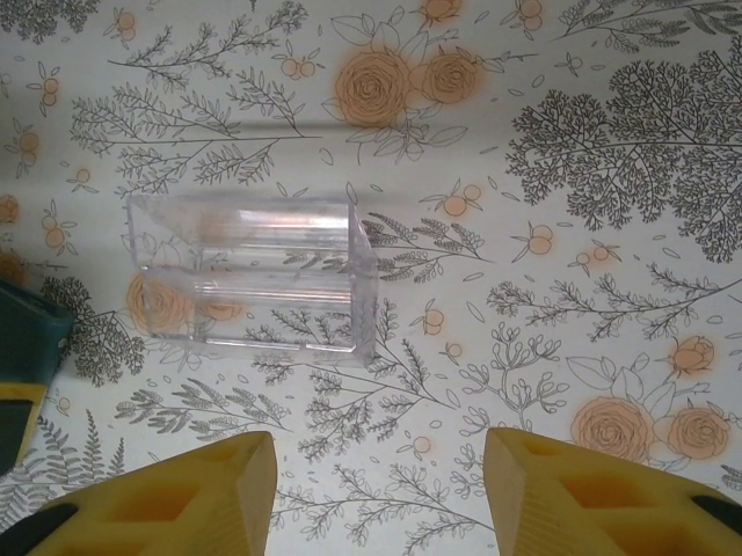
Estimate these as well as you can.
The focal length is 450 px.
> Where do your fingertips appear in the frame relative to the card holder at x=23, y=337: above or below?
below
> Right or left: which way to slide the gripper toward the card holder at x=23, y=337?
left
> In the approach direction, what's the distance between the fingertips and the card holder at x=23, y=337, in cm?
15.1 centimeters
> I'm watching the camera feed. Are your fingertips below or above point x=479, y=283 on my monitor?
below
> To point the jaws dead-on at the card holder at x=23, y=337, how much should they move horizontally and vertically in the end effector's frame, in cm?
left 20.2 centimeters, down 6.9 centimeters
